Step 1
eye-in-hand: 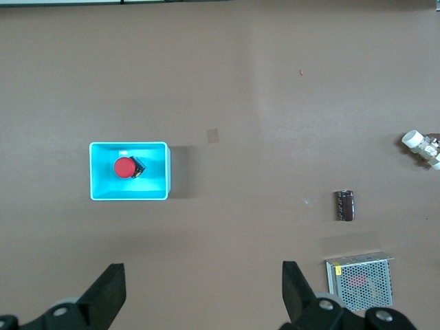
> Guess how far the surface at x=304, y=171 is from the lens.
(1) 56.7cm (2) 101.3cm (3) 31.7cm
1
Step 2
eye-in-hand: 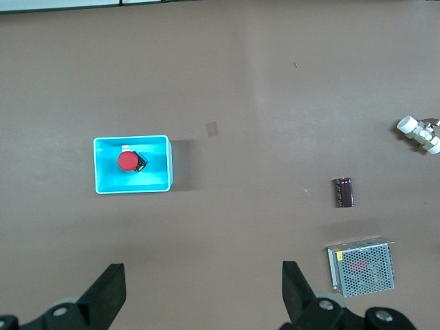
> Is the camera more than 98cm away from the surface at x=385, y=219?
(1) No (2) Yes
1
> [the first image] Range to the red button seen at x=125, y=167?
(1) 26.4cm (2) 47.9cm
2
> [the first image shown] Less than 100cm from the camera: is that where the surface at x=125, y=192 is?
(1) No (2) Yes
2
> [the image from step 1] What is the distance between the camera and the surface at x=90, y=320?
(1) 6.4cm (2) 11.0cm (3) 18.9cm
2
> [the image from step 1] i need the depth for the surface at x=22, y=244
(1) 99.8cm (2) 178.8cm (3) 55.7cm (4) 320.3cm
3
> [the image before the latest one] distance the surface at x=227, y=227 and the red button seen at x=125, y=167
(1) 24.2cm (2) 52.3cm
1
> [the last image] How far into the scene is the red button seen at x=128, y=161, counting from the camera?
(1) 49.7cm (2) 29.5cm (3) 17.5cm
1
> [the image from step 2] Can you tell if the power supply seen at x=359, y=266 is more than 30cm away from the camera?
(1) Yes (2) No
1
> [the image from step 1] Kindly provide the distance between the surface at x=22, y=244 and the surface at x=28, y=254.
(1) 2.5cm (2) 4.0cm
1
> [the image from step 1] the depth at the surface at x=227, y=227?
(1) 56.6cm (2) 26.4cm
1
